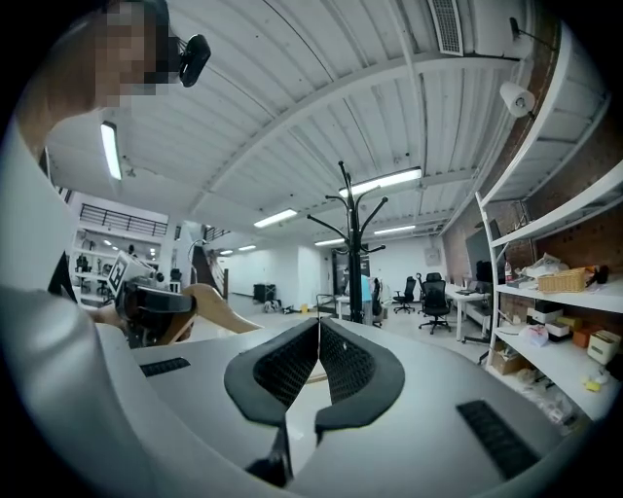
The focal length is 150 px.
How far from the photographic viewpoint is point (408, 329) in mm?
2630

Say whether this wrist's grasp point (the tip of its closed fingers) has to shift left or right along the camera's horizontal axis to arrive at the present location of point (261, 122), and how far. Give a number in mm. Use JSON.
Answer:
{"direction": "left", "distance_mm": 617}

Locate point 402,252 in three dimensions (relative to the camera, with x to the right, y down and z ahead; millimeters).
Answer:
(3042, 166, 4778)

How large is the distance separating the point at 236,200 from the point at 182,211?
5.366ft

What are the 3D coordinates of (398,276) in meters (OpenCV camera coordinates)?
(2.884, 1.025, 4.735)

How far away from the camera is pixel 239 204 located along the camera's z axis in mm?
3096

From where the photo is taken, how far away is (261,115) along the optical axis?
3.956ft

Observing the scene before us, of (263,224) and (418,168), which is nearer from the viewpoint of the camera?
(418,168)

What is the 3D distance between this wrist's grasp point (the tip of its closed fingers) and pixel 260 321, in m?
4.318

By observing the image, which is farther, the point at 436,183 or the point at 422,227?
the point at 422,227

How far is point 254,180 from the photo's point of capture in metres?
2.331

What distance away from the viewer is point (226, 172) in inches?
69.17

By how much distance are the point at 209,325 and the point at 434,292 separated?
5220 mm

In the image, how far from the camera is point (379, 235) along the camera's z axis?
16.111ft

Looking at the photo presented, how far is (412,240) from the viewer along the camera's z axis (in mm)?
4661

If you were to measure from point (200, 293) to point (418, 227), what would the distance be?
17.762 feet

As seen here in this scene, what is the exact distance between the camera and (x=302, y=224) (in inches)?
170.56

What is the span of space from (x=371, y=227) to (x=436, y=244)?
2.474m

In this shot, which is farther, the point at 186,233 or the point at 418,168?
the point at 186,233

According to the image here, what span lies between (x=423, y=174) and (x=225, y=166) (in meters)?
3.278

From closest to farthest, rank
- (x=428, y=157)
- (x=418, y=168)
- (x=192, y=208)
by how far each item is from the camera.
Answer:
(x=418, y=168) < (x=428, y=157) < (x=192, y=208)

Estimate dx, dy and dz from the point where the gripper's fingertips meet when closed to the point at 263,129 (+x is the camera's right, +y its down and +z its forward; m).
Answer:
(-0.600, -1.392, 1.234)

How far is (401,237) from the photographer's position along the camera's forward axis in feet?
15.826

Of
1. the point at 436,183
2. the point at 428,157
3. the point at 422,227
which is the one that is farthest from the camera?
the point at 422,227

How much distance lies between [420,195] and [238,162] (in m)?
3.537

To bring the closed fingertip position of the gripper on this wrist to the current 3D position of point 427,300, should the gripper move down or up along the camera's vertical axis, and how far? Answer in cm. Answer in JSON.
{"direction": "down", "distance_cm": 107.8}

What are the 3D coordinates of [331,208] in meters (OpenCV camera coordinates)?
(0.324, -0.871, 3.178)
